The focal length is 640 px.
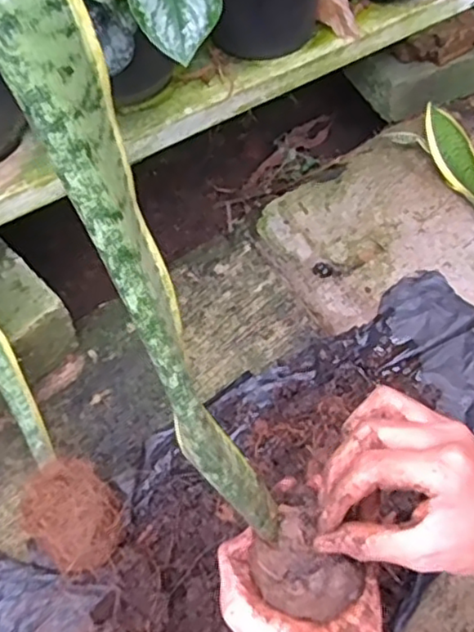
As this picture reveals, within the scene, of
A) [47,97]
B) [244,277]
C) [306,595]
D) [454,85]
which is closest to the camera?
[47,97]

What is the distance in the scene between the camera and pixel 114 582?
23.76 inches

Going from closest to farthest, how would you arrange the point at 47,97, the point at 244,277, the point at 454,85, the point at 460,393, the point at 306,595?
the point at 47,97 < the point at 306,595 < the point at 460,393 < the point at 244,277 < the point at 454,85

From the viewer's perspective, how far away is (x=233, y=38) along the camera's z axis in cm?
70.6

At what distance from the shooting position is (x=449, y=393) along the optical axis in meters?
0.664

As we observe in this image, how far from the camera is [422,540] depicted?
340 millimetres

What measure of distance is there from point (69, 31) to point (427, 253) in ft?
2.087

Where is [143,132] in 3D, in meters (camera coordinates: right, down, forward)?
(-0.098, -0.196, 0.678)

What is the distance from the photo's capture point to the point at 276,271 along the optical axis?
2.508ft

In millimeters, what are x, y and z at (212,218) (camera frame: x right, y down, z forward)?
(-36, -147, 956)

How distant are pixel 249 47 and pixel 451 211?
0.321 m

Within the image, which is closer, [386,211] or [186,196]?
[386,211]

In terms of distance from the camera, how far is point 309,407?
656 millimetres

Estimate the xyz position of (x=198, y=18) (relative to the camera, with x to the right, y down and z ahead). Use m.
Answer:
(-0.028, -0.220, 0.460)

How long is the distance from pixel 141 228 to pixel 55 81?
2.80 inches

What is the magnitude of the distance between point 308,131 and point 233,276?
0.361 meters

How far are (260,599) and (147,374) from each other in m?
0.358

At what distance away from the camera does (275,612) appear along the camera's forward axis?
0.381 metres

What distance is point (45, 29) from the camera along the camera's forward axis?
18.6cm

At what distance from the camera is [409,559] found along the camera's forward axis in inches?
13.53

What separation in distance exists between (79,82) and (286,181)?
794mm

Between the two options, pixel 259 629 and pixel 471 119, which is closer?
pixel 259 629

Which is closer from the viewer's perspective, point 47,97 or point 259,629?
point 47,97
